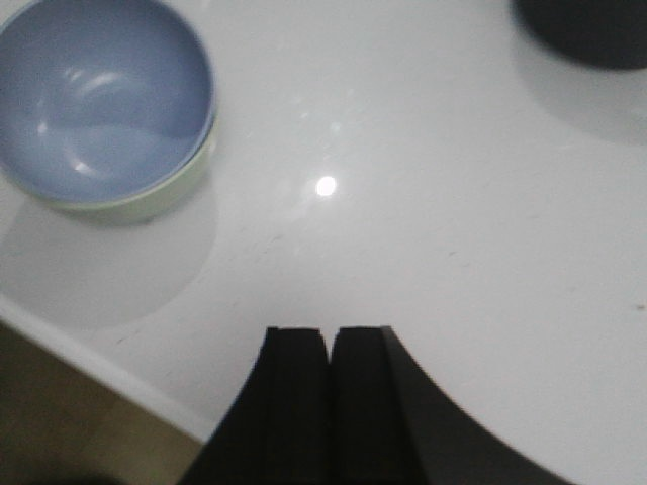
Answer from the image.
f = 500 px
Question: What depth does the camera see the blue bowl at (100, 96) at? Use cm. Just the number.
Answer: 36.0

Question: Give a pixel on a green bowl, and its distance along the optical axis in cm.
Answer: (152, 202), 30.7 cm

